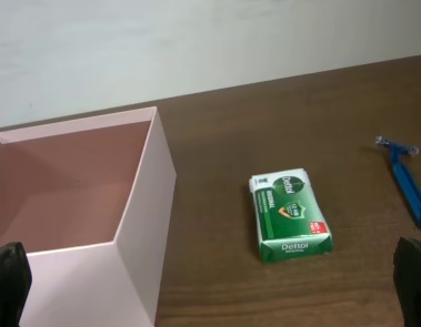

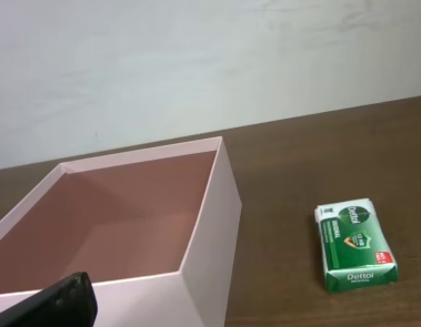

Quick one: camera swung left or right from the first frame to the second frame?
left
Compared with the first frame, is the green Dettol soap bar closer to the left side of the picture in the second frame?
no
